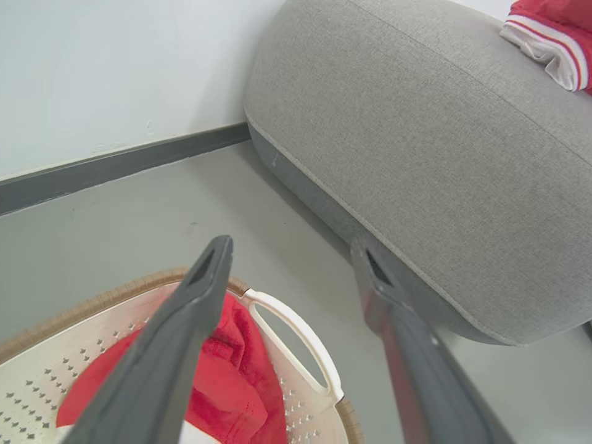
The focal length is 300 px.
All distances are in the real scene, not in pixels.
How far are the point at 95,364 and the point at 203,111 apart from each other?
1.326 ft

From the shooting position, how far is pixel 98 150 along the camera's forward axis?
40.3 centimetres

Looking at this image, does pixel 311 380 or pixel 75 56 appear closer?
pixel 311 380

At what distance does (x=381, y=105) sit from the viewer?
0.357 meters

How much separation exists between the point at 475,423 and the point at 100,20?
42.5cm

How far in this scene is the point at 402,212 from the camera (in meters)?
0.388

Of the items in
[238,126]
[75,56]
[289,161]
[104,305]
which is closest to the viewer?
[104,305]

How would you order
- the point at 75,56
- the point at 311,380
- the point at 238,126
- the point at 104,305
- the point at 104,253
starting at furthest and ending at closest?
the point at 238,126 > the point at 104,253 > the point at 75,56 > the point at 311,380 > the point at 104,305

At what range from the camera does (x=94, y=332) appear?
20.8cm

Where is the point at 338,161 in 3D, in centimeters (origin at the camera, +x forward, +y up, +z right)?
(41.5, 8.3, 5.9)

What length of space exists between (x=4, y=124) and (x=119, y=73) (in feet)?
0.442

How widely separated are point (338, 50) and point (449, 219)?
0.244 m

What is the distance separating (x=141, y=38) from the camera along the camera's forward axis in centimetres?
34.6

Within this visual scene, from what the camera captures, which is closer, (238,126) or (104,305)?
(104,305)

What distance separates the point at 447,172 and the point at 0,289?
1.678 ft

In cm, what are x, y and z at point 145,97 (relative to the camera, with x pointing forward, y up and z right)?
(40.1, 16.9, -20.3)

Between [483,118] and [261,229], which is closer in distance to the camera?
[483,118]

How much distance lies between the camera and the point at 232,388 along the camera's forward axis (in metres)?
0.224

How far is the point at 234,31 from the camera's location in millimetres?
434

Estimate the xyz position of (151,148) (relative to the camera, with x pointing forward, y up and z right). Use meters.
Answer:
(0.462, 0.114, -0.224)

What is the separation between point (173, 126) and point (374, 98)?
12.11 inches

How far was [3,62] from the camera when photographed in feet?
0.865

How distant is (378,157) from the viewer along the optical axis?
381 millimetres
